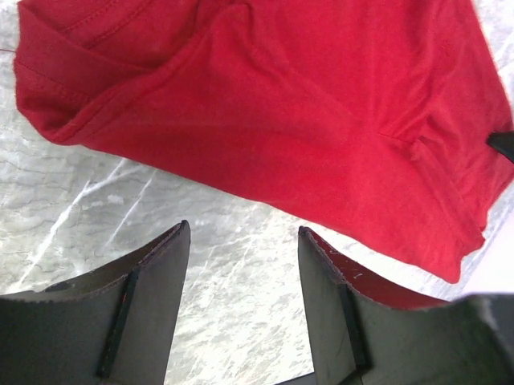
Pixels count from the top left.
**Question:** Relative to my gripper, is the red cloth @ [345, 114] on the left or the right?
**Answer:** right

**Question:** If the end effector travels 5 cm straight along where it's pointed, does it stop short of the red cloth @ [345, 114]?
**Answer:** yes

